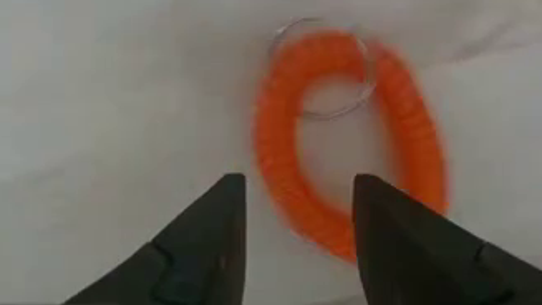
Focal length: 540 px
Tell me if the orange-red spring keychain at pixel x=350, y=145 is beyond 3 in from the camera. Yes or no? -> Yes.
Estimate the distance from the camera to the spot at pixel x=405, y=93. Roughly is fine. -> Roughly 5 in from the viewpoint.
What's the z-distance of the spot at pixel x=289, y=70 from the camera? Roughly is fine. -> Maybe 5 in.
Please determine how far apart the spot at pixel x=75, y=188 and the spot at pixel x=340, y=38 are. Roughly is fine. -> I'd say 3 in.
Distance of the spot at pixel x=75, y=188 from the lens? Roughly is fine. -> It's roughly 5 in from the lens.
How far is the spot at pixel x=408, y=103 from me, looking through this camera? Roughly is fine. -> Somewhere near 5 in.
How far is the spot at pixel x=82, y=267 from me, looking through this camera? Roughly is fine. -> The depth is 6 in.
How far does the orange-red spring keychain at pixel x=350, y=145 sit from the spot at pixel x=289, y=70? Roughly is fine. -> Straight line: 1 in.
